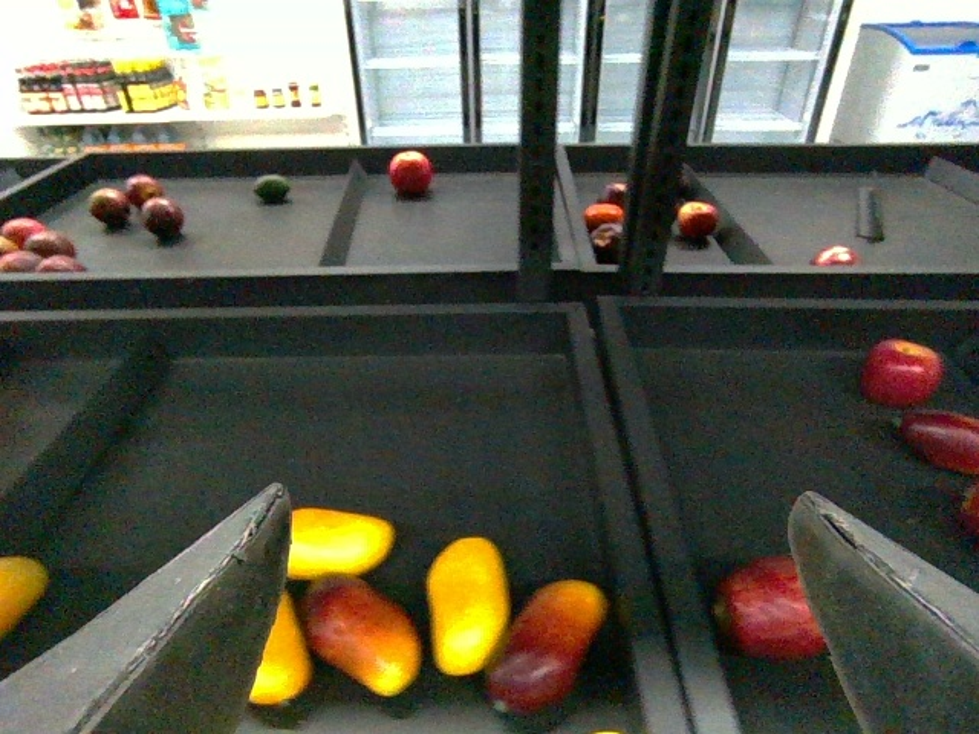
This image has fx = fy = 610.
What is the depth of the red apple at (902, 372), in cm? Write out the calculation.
Real size: about 8.0 cm
Edge pixels: (894, 406), (910, 343)
Size in the image = sqrt((910 - 894)^2 + (406 - 343)^2) = 65 px
Depth = focal length * real size / size in the image = 610 * 8.0 / 65 = 75.1 cm
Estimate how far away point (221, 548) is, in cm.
8.0
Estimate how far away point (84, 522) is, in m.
0.637
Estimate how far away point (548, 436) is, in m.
0.732
